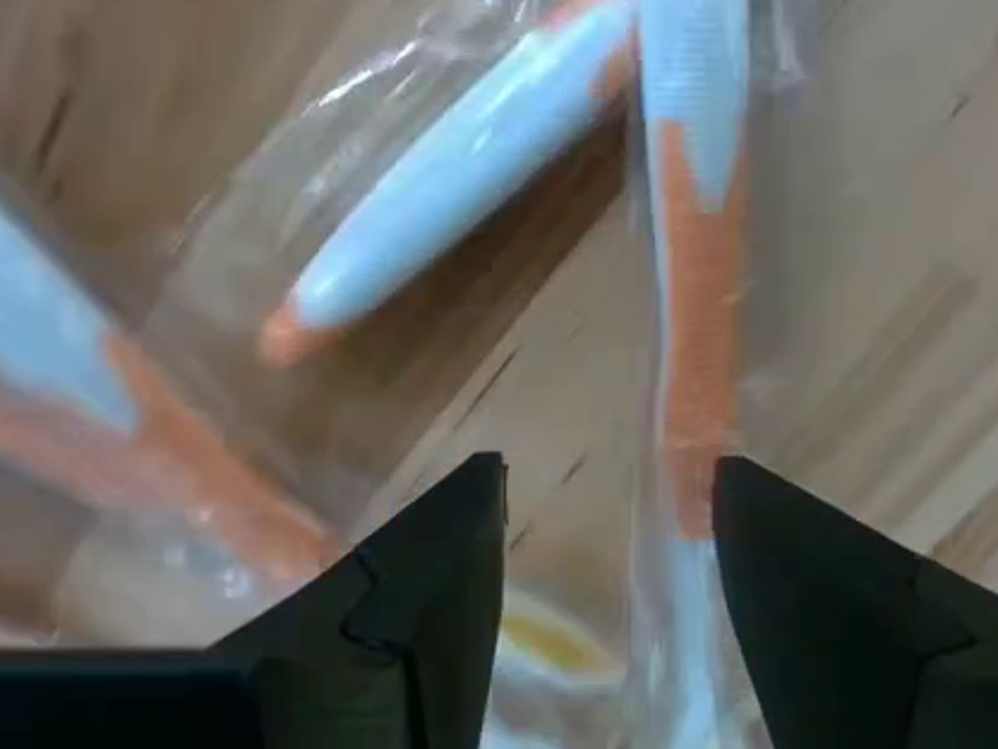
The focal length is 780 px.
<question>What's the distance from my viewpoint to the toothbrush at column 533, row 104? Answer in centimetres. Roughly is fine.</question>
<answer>roughly 10 cm</answer>
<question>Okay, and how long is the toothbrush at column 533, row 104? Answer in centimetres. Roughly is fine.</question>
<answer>roughly 7 cm</answer>
